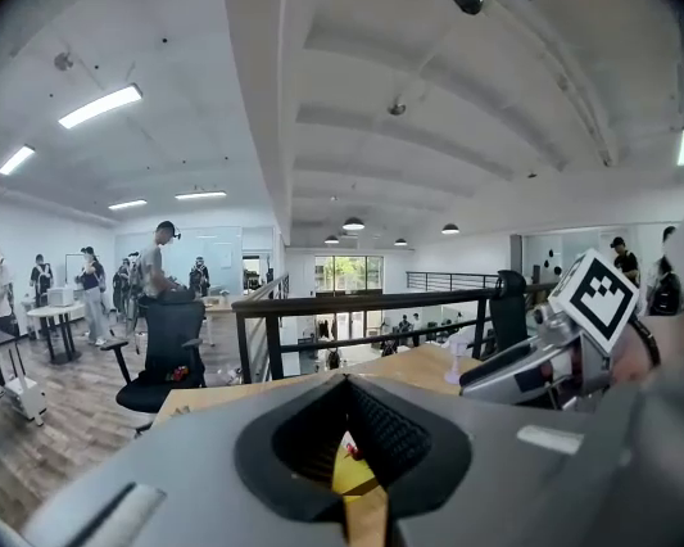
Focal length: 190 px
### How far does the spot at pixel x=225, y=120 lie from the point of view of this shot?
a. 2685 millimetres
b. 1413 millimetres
a

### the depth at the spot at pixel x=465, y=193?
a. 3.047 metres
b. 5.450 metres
b

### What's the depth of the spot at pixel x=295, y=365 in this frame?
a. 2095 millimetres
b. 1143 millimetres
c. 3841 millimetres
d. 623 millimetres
a

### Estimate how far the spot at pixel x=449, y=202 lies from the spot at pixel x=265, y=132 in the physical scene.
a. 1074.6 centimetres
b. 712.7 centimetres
b

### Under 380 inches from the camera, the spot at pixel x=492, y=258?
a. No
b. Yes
b

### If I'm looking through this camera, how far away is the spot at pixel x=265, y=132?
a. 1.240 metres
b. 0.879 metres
a

